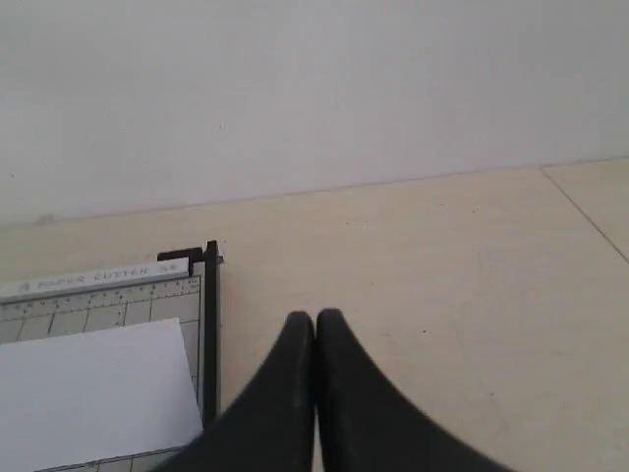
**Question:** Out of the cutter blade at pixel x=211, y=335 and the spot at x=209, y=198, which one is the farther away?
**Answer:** The spot at x=209, y=198.

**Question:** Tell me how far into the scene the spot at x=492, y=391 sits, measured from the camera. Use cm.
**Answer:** 37.5 cm.

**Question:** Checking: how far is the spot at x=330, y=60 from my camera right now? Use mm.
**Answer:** 482 mm.

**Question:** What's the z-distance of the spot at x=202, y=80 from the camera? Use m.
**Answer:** 0.477 m.

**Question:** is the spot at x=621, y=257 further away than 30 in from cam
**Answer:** No.

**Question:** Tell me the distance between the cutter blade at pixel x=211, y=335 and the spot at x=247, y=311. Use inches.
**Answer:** 2.7 in.

